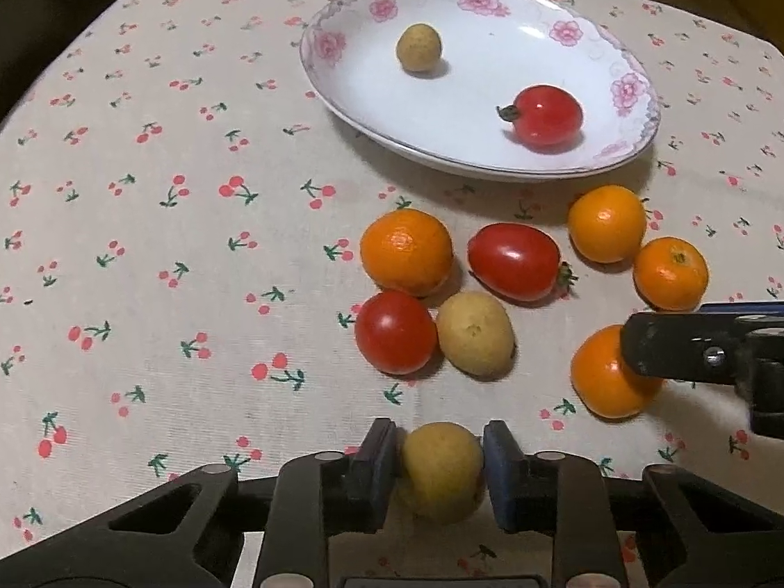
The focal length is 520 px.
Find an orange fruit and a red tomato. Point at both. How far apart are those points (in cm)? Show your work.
Orange fruit: at (404, 247), depth ≈ 17.9 cm
Red tomato: at (396, 331), depth ≈ 17.0 cm
Difference across the image ≈ 2.9 cm
Depth difference = 17.9 - 17.0 = 0.9 cm
Straight-line distance = √(difference across the image² + depth difference²) = √(2.9² + 0.9²) = 3.0 cm
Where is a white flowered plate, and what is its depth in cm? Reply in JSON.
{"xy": [508, 40], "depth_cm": 29.1}
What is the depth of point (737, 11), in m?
0.849
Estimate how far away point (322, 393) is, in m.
0.179
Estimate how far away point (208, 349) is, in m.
0.179
